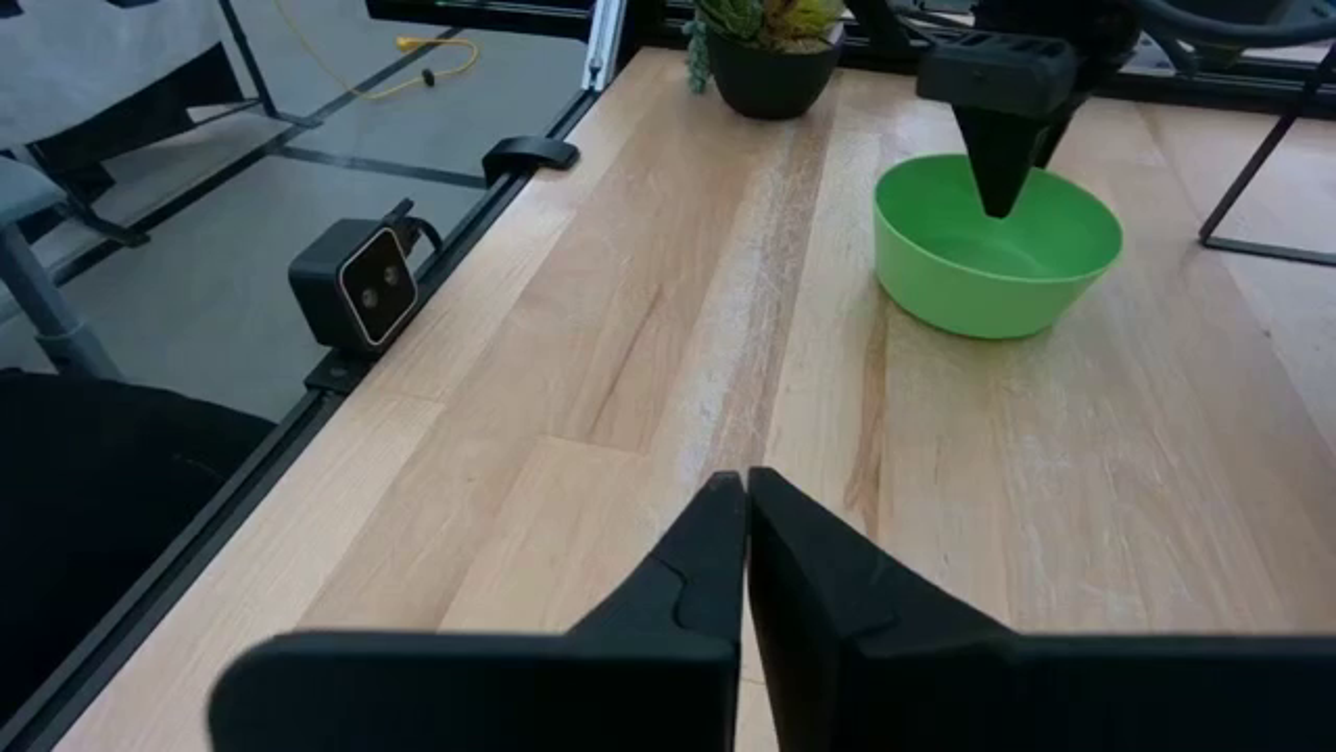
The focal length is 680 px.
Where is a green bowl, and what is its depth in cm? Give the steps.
Location: (998, 301)
Opposite edges: (875, 228), (1101, 271)
Apparent size = sqrt((1101 - 875)^2 + (271 - 228)^2) = 230 px
Actual size: about 10.8 cm
Distance = focal length * actual size / apparent size = 680 * 10.8 / 230 = 31.9 cm
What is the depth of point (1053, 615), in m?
0.228
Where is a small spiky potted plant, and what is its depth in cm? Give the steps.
Location: (762, 40)
Opposite edges: (689, 59), (836, 59)
Apparent size = 836 - 689 = 147 px
Actual size: about 10.5 cm
Distance = focal length * actual size / apparent size = 680 * 10.5 / 147 = 48.6 cm
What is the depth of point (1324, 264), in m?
0.374
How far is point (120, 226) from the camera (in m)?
1.698
